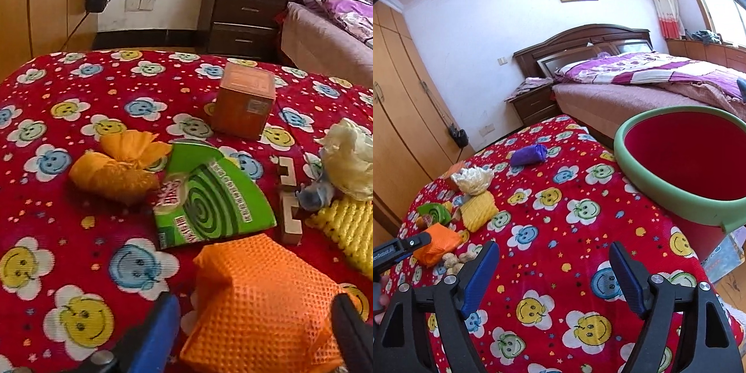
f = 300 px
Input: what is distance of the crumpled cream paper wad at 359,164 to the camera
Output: 16.3 centimetres
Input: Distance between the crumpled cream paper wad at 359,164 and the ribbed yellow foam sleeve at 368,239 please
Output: 4.9 centimetres
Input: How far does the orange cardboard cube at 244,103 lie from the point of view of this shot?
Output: 22.5 centimetres
